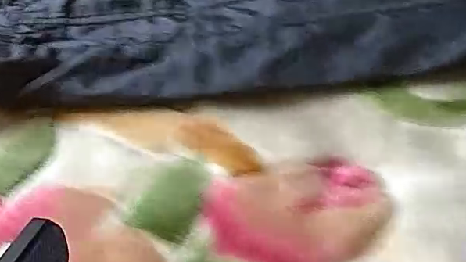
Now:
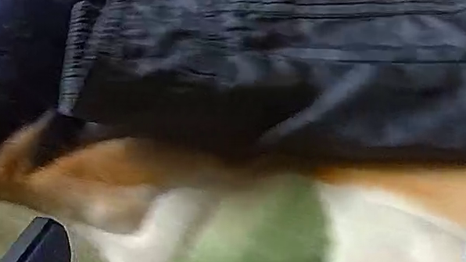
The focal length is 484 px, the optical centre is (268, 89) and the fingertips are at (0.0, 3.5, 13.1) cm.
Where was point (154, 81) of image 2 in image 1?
out of view
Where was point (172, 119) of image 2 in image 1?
out of view
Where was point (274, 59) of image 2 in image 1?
[39, 47]
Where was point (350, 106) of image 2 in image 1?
[76, 71]
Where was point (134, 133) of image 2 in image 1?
out of view
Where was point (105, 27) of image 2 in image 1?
out of view
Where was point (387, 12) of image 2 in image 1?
[133, 17]
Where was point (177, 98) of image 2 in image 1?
out of view
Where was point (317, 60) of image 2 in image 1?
[67, 47]
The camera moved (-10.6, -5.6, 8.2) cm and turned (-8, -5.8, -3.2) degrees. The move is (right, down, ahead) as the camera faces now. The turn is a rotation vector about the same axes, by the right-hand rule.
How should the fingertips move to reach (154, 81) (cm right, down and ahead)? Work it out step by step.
Same point in image 1: out of view, so can't triangulate
Depth ≈ 16.3 cm
Right of the camera = (x - centre x) * depth / focal length = (154 - 268) * 16.3 / 484 = -3.8 cm
Down from the camera = (y - centre y) * depth / focal length = (81 - 89) * 16.3 / 484 = -0.3 cm
From the fingertips = (right, down, depth) - fingertips = (-3.8, -0.3, 16.3) - (0.0, 3.5, 13.1) = (-3.8, -3.8, 3.2) cm
Between the fingers? no
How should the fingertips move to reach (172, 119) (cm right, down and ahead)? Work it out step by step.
Same point in image 1: out of view, so can't triangulate
Depth ≈ 16.7 cm
Right of the camera = (x - centre x) * depth / focal length = (172 - 268) * 16.7 / 484 = -3.3 cm
Down from the camera = (y - centre y) * depth / focal length = (119 - 89) * 16.7 / 484 = 1.0 cm
From the fingertips = (right, down, depth) - fingertips = (-3.3, 1.0, 16.7) - (0.0, 3.5, 13.1) = (-3.3, -2.5, 3.6) cm
Between the fingers? no
